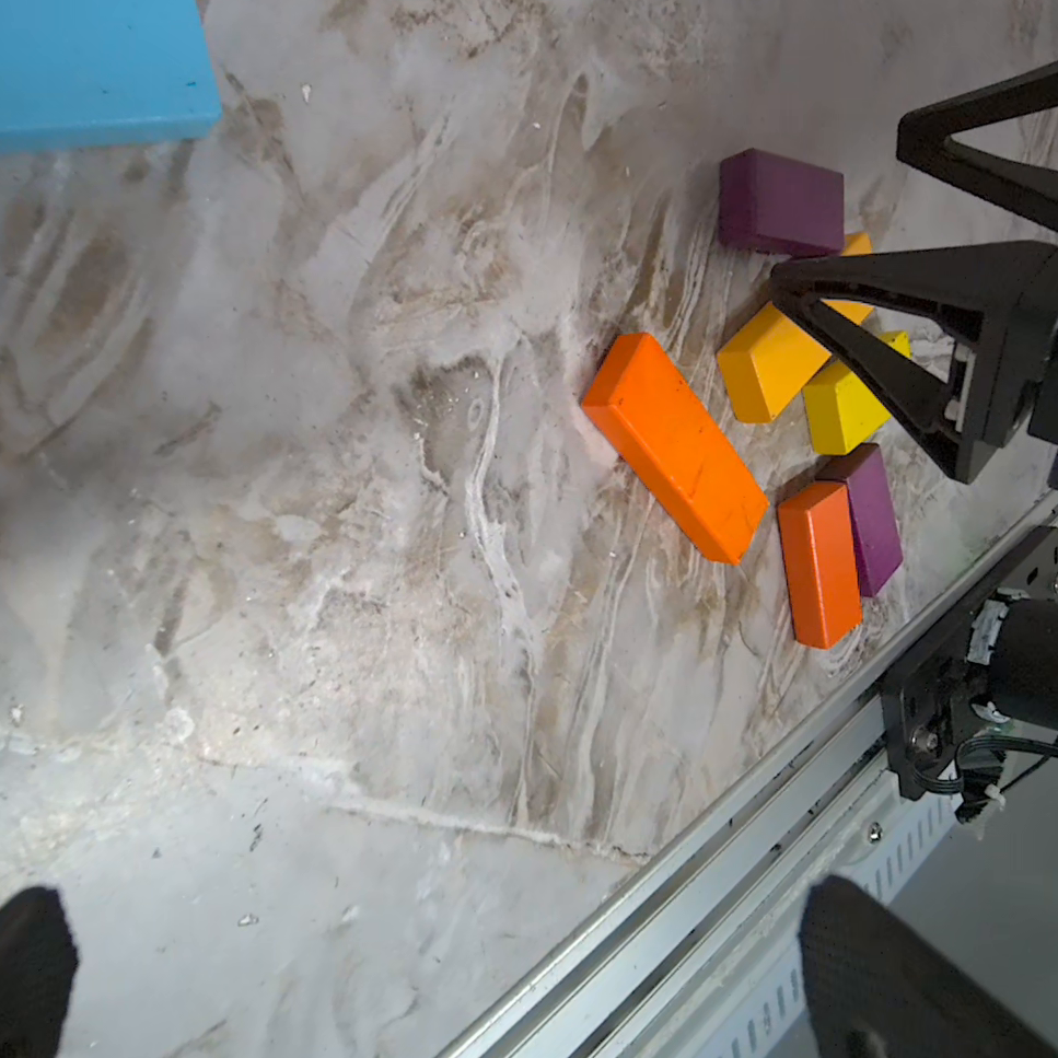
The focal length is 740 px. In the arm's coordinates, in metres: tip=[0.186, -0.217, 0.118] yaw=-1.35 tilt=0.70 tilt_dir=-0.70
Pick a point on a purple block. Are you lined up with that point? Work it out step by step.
Purple block: at (780, 199)
Going straight down, the gripper lands at: (195, 692)
Error right in the image ≈ 0.208 m
Error up in the image ≈ 0.142 m
Image right, in the arm's axes = (cos(yaw), sin(yaw)) = (cos(-1.35), sin(-1.35)) = (0.219, -0.976)
Image up, in the arm's axes = (-sin(yaw), cos(yaw)) = (0.976, 0.219)
Move = error right * image right + error up * image up = 0.208 * (0.219, -0.976) + 0.142 * (0.976, 0.219) = (0.184, -0.172) m
Target = tip + move = (0.186, -0.217) + (0.184, -0.172) = (0.370, -0.389) m
Length of the move = sqrt(0.184^2 + (-0.172)^2) = 0.252 m
Lined up (within 0.02 m)? 0.252 >= 0.02, so no
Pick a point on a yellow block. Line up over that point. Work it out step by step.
Yellow block: at (846, 414)
Going straight down, the gripper lands at: (195, 692)
Error right in the image ≈ 0.262 m
Error up in the image ≈ 0.069 m
Image right, in the arm's axes = (cos(yaw), sin(yaw)) = (cos(-1.35), sin(-1.35)) = (0.219, -0.976)
Image up, in the arm's axes = (-sin(yaw), cos(yaw)) = (0.976, 0.219)
Move = error right * image right + error up * image up = 0.262 * (0.219, -0.976) + 0.069 * (0.976, 0.219) = (0.125, -0.241) m
Target = tip + move = (0.186, -0.217) + (0.125, -0.241) = (0.311, -0.458) m
Length of the move = sqrt(0.125^2 + (-0.241)^2) = 0.271 m
Lined up already (within 0.02 m)? 0.271 >= 0.02, so no
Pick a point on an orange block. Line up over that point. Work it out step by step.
Orange block: at (641, 405)
Going straight down, the gripper lands at: (195, 692)
Error right in the image ≈ 0.140 m
Error up in the image ≈ 0.069 m
Image right, in the arm's axes = (cos(yaw), sin(yaw)) = (cos(-1.35), sin(-1.35)) = (0.219, -0.976)
Image up, in the arm's axes = (-sin(yaw), cos(yaw)) = (0.976, 0.219)
Move = error right * image right + error up * image up = 0.140 * (0.219, -0.976) + 0.069 * (0.976, 0.219) = (0.098, -0.122) m
Target = tip + move = (0.186, -0.217) + (0.098, -0.122) = (0.284, -0.339) m
Length of the move = sqrt(0.098^2 + (-0.122)^2) = 0.156 m
Lined up already (within 0.02 m)? 0.156 >= 0.02, so no
